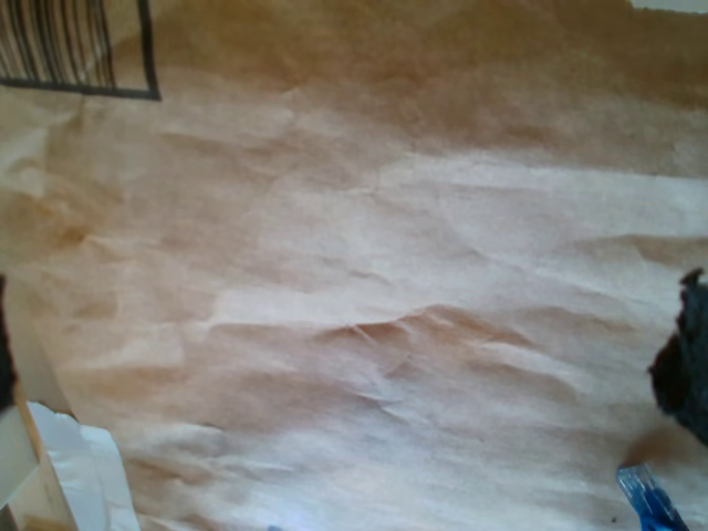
- Is the surface at 552,311 set back farther from the camera than the printed barcode at 77,45? Return a boolean.
- true
- depth from camera for the surface at 696,487
Answer in cm. Tell me briefly.
- Estimated at 25.0 centimetres.
- How far back from the lens is the surface at 169,237? Answer in cm. Tell me briefly.
- Its depth is about 23.3 centimetres.
- Camera distance of the surface at 608,420? Answer in cm. Tell me briefly.
- Maybe 24.3 centimetres.
- What is the true 3D distance from the printed barcode at 77,45 to the surface at 552,311? Answer in cm. Tell me briefly.
- My estimate is 16.3 centimetres.
- From the camera, how far is the surface at 215,297? Answer in cm. Tell me briefly.
- Estimated at 25.2 centimetres.
- Could you estimate how far the surface at 508,393 is from the camera? Answer in cm. Tell me briefly.
- Close to 24.6 centimetres.
